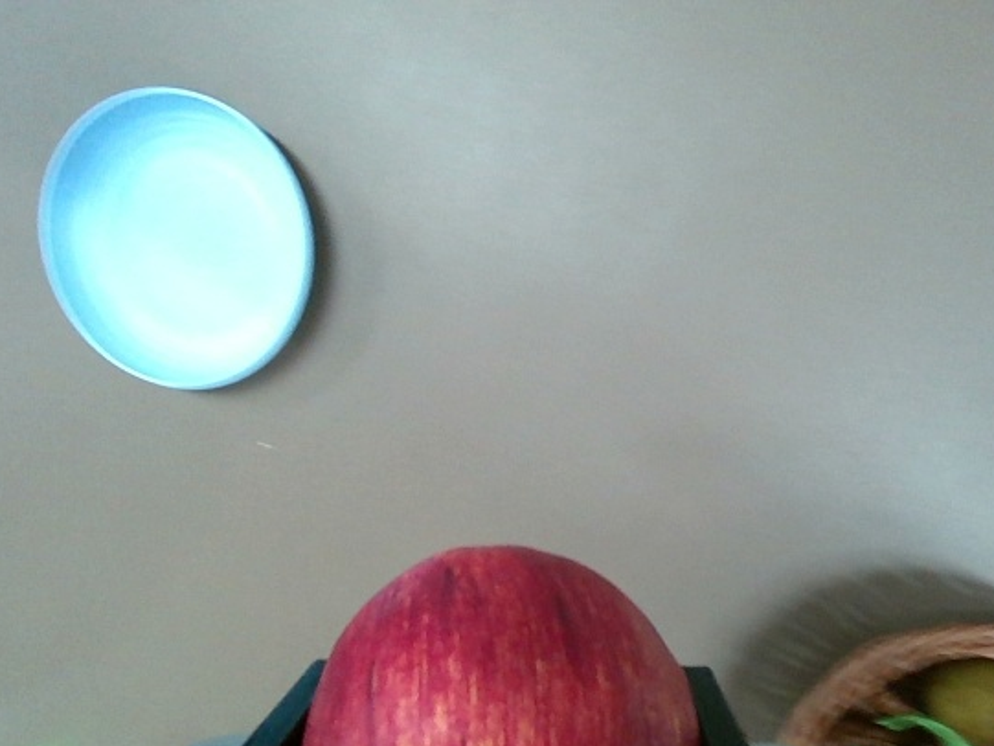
Planning a pinch grasp on the blue plate: how wide is it (inches)?
=> 8 in.
Guess how far the blue plate is from the lens. Report lengths in inches.
=> 20 in.
Estimate how far from the lens the apple is. Report lengths in inches.
=> 4 in.
Using depth, how far is the blue plate seen at (175, 236) from the apple seen at (497, 708) (inches)?
=> 20 in.
